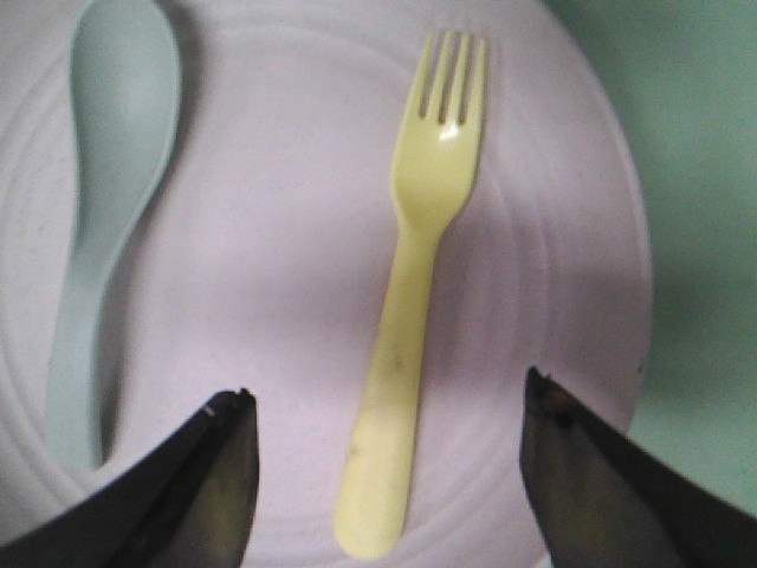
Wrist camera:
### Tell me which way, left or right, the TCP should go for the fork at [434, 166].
right

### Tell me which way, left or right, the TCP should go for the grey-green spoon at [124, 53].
left

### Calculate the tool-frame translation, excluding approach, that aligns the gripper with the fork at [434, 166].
right 0.6 inches, up 1.5 inches

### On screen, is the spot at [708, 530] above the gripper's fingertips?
no

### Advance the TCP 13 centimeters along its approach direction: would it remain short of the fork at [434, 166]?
no

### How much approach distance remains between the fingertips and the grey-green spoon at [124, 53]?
3.5 inches

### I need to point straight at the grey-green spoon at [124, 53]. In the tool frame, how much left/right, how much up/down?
left 3.1 inches, up 2.7 inches

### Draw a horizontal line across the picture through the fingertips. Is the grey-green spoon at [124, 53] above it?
yes

